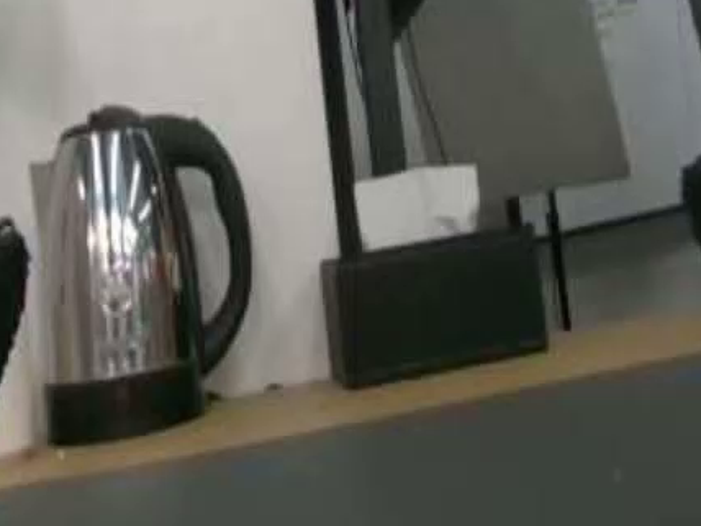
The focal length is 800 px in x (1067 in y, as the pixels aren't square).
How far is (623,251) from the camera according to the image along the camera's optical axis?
3.14m

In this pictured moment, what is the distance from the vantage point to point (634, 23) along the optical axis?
9.426ft

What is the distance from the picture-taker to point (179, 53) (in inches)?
33.34

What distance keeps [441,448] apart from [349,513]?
0.11 meters

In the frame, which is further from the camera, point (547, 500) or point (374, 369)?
point (374, 369)

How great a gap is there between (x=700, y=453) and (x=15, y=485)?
43.1 cm

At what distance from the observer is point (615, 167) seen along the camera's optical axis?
1.91m

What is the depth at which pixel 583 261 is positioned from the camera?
314.2 centimetres

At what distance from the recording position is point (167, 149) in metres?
0.76

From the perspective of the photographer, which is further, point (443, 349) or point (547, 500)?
point (443, 349)

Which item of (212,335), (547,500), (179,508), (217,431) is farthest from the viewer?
(212,335)

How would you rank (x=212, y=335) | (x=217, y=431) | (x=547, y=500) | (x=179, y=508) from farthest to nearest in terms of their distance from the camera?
1. (x=212, y=335)
2. (x=217, y=431)
3. (x=179, y=508)
4. (x=547, y=500)

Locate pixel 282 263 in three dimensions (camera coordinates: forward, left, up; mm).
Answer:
(861, 73, 1)

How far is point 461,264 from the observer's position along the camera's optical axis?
761 millimetres

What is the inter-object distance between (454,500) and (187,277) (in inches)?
17.13

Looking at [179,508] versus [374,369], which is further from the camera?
[374,369]

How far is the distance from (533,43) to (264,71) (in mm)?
1149

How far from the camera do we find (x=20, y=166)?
2.713 feet

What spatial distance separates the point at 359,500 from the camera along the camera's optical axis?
0.39 meters

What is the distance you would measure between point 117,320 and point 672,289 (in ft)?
9.35

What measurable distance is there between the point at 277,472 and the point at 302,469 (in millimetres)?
15

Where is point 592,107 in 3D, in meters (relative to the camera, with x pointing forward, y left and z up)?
(1.846, -0.549, 0.268)

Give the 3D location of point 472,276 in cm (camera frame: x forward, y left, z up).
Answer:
(76.5, -11.3, -0.8)
